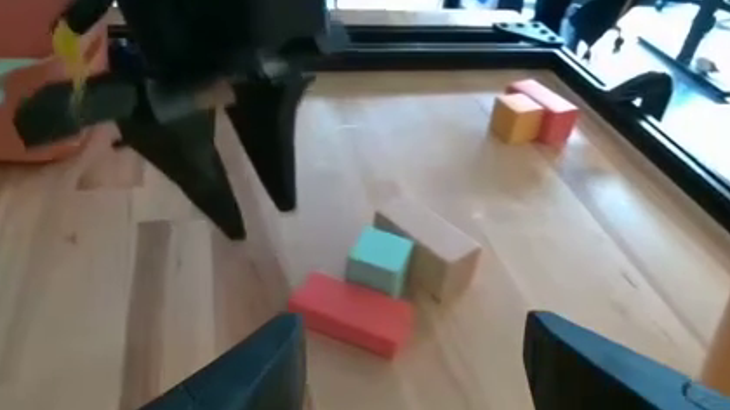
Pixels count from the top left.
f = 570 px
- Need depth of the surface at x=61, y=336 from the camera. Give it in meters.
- Close to 0.281 m.
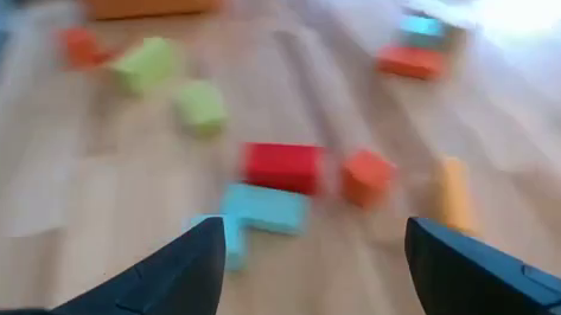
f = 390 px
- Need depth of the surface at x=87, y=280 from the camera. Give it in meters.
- Close to 0.269 m.
